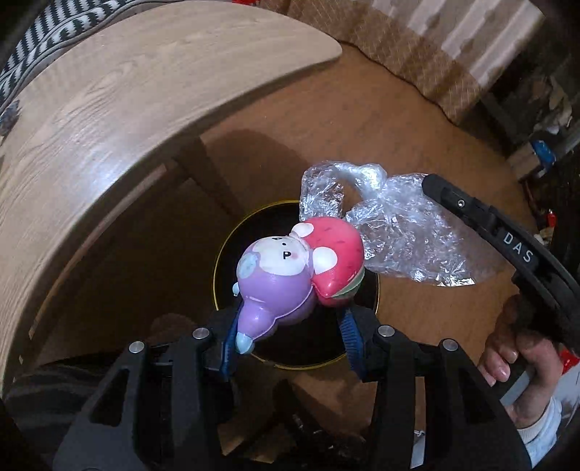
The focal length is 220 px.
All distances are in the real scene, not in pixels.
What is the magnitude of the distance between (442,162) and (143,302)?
1.557 meters

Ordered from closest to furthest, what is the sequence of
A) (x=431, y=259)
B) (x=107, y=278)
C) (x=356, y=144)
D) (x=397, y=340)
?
(x=397, y=340), (x=431, y=259), (x=107, y=278), (x=356, y=144)

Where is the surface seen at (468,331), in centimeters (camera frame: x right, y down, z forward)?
(86.7, 47.0, 75.8)

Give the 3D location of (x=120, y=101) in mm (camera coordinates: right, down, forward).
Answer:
(-141, -111, 119)

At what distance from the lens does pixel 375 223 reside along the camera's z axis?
0.177 metres

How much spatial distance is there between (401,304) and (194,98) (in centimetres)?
84.1

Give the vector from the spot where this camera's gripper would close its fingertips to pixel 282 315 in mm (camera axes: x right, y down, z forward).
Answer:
(-3, -1, -41)

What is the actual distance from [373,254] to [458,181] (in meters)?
1.293

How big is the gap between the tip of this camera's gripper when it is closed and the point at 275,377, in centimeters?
65.1

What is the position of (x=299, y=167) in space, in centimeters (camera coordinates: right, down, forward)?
(3.1, -24.5, 78.1)

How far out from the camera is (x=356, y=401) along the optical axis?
63.2 centimetres

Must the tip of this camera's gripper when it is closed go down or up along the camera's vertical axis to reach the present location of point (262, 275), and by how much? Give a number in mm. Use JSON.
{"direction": "up", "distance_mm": 18}

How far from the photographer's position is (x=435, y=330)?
724 mm

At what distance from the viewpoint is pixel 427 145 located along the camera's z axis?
1.038 meters

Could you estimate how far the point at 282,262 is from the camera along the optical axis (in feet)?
0.301

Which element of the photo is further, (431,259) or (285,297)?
(431,259)

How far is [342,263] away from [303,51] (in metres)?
0.239

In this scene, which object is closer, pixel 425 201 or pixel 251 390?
pixel 425 201

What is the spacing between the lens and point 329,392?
0.630 meters

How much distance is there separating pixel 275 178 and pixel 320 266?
0.681 m

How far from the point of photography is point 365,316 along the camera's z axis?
0.290 ft

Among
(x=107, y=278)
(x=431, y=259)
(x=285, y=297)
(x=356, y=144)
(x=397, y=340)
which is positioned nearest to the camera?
(x=397, y=340)

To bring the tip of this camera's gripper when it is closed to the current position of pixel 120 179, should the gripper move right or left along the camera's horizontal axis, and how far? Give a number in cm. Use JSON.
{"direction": "left", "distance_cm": 10.2}

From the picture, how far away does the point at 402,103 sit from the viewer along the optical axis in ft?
3.729

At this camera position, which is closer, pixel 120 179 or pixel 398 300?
pixel 120 179

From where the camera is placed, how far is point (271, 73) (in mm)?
160

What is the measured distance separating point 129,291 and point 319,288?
0.753m
